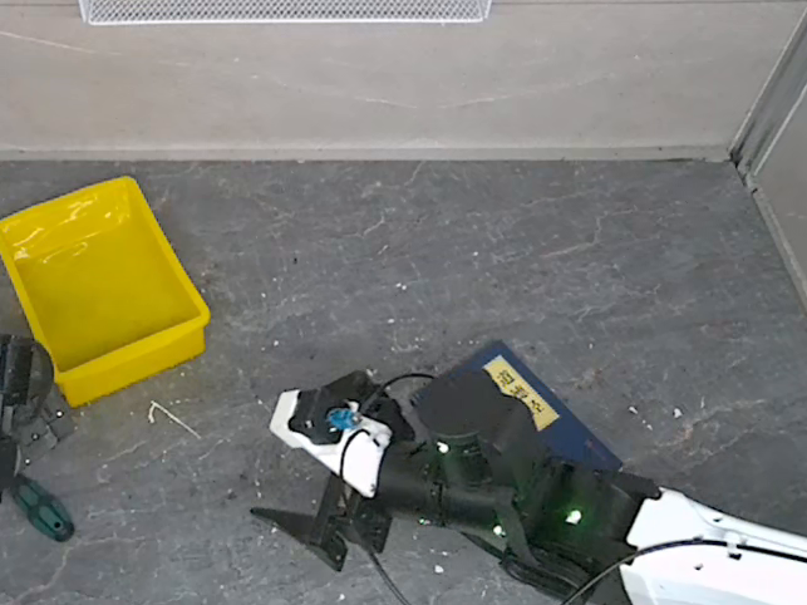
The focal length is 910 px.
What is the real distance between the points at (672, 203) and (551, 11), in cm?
31.2
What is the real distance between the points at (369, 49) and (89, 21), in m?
0.35
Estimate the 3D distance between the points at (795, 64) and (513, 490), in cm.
84.2
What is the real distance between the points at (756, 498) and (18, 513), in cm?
74.7
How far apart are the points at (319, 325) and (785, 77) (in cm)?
67.7
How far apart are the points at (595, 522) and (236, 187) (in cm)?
72.0
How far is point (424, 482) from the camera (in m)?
0.65
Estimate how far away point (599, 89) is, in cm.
119.9
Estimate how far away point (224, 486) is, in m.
0.94
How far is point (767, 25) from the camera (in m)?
1.12
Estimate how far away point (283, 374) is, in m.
1.02
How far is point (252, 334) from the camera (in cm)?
105.8
